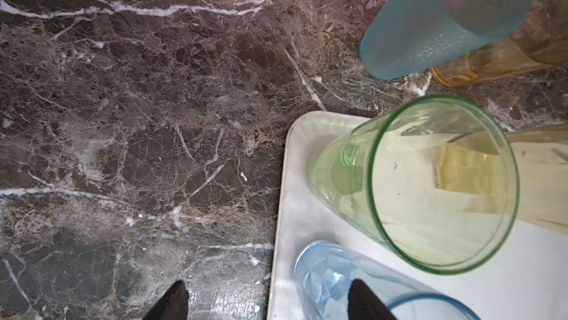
In this picture, the tray seen at (534, 291) is left of the gripper or right?
right

would 30 cm of forward travel leave the gripper short of the tray seen at (534, 291)
True or false?
False.

